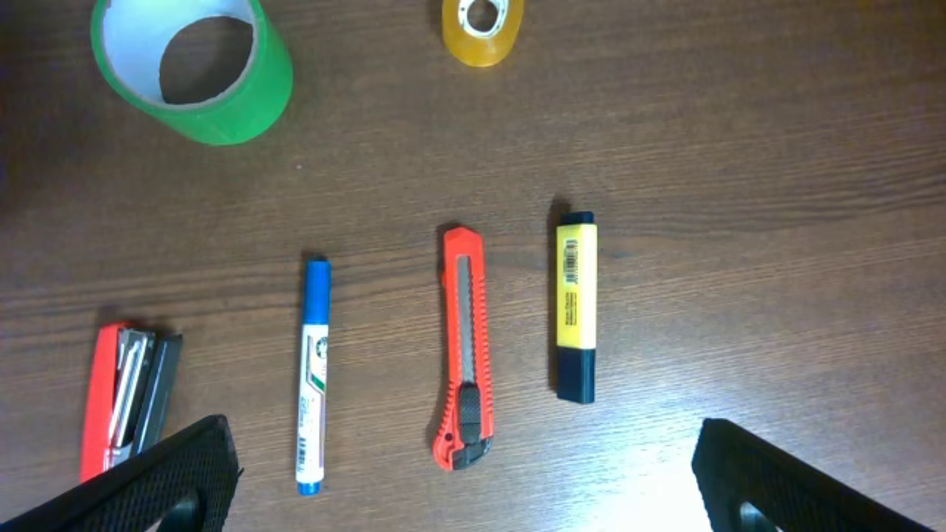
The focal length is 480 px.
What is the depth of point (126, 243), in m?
0.292
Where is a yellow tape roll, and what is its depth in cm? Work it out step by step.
Position in the image: (481, 46)
Opposite edges: (442, 33), (516, 33)
Size in the image = 516 - 442 = 74 px
Actual size ≈ 4.6 cm
Depth = focal length × actual size / size in the image = 480 × 4.6 / 74 = 29.8 cm
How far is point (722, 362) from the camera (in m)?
0.316
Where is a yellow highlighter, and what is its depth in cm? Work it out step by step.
Position in the image: (577, 235)
Opposite edges: (576, 213), (576, 402)
Size in the image = 402 - 213 = 189 px
Actual size ≈ 11.6 cm
Depth = focal length × actual size / size in the image = 480 × 11.6 / 189 = 29.5 cm
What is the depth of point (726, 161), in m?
0.323
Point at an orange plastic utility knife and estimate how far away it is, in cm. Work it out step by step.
Position in the image: (464, 436)
Opposite edges: (462, 467), (473, 232)
Size in the image = √((473 - 462)² + (467 - 232)²) = 235 px
Actual size ≈ 14.3 cm
Depth = focal length × actual size / size in the image = 480 × 14.3 / 235 = 29.2 cm
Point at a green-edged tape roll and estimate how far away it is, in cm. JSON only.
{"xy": [136, 24], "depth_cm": 26.9}
